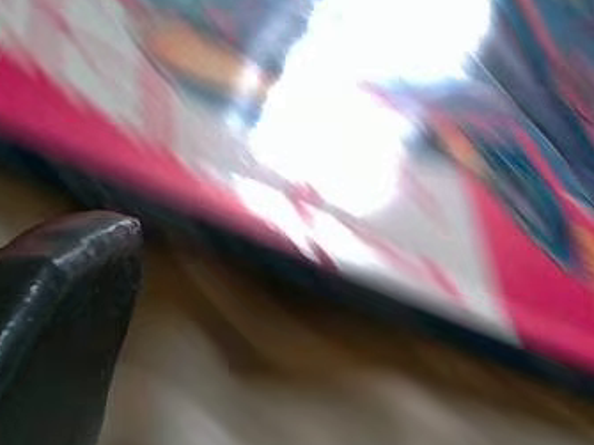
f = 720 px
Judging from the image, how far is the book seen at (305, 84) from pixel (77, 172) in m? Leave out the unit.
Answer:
0.050
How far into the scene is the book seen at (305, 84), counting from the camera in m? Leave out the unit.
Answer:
0.148
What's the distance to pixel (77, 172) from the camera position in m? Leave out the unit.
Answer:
0.126
